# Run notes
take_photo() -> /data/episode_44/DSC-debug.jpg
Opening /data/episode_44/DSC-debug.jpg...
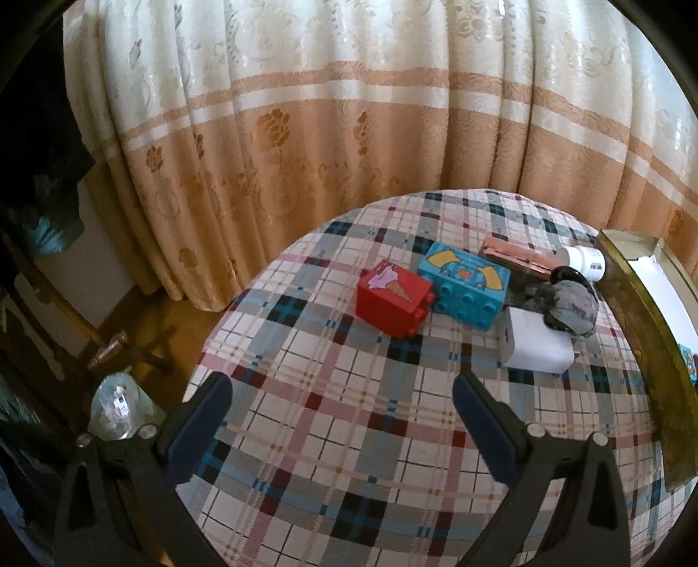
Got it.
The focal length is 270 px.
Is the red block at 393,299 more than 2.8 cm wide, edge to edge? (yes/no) yes
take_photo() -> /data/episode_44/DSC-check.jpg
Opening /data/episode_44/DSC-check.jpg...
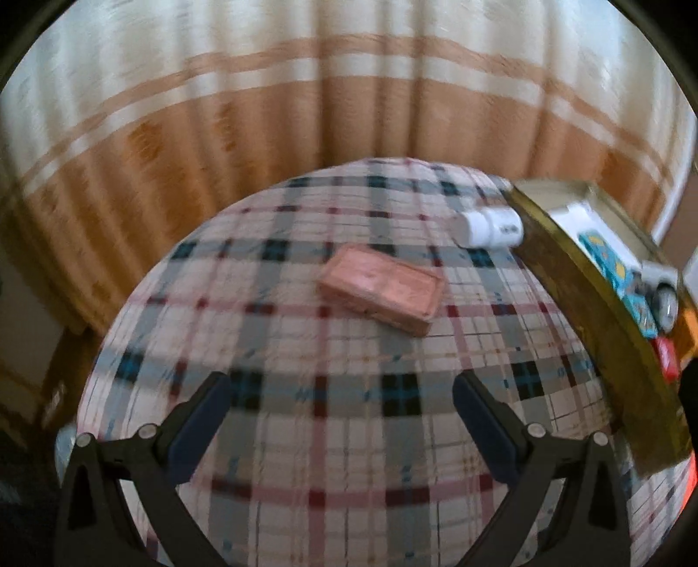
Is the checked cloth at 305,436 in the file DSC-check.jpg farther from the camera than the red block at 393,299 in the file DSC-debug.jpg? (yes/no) no
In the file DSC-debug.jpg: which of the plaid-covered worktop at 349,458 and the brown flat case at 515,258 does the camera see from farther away the brown flat case
